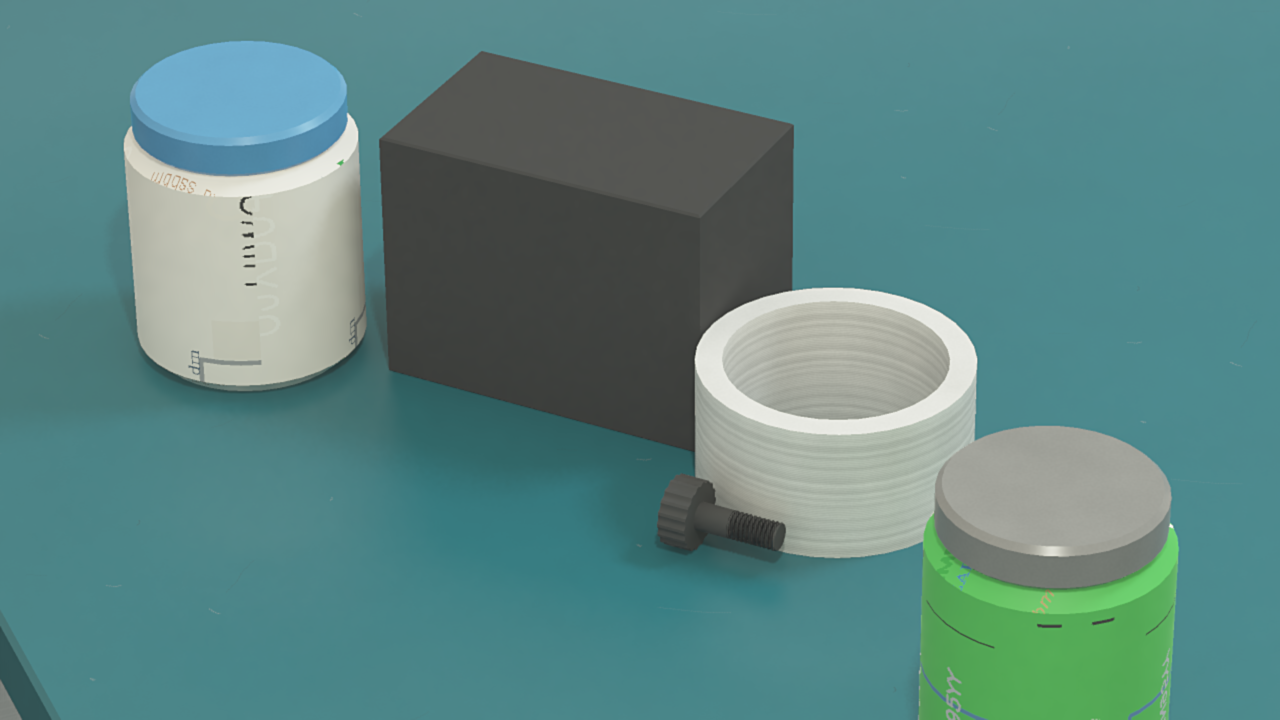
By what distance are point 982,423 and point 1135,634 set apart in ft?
0.84

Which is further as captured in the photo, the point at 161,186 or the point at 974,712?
the point at 161,186

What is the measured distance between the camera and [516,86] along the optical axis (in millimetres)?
1635

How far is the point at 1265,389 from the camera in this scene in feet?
5.37

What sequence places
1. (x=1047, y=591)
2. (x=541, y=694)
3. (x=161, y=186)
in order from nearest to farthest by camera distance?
(x=1047, y=591) → (x=541, y=694) → (x=161, y=186)

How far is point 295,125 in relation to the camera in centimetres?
159.6

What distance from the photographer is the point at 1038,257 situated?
5.633 feet

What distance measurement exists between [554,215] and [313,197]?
8.6 centimetres

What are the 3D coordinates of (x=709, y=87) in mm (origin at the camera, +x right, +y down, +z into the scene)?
(27, -106, 1831)

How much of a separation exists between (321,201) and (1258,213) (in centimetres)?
36.3

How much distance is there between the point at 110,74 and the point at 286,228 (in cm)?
26.3

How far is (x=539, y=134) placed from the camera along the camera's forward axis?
1.60m

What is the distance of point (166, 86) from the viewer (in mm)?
1621

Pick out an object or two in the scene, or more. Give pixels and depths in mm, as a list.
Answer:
- jar (245, 215): 1599 mm

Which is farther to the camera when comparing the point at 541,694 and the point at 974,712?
the point at 541,694

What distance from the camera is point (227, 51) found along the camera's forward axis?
5.390 feet

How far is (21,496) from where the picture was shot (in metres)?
1.59

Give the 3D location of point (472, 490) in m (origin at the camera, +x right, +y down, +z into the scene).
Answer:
(-0.057, 0.044, 1.587)
